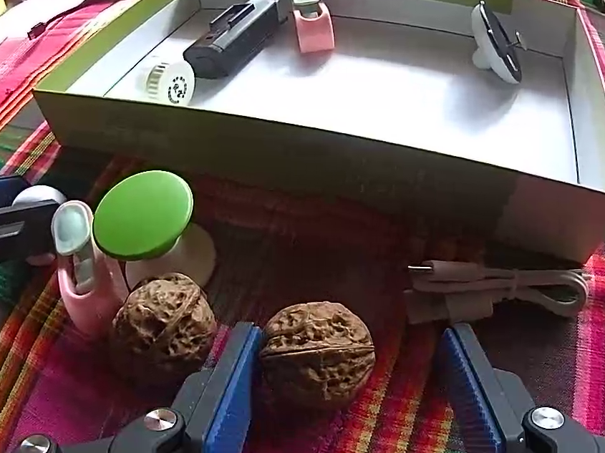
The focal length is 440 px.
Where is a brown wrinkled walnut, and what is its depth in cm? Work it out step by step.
Position in the image: (317, 356)
Edge pixels: (263, 345), (374, 363)
Size in pixels = √((374 - 263)² + (363 - 345)²) = 112 px
Physical size ≈ 2.8 cm
Depth = focal length × physical size / size in pixels = 440 × 2.8 / 112 = 11.0 cm
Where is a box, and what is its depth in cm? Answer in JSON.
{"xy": [393, 123], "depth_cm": 18.6}
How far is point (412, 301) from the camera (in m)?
0.130
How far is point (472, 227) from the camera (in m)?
0.146
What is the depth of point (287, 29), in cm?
23.9
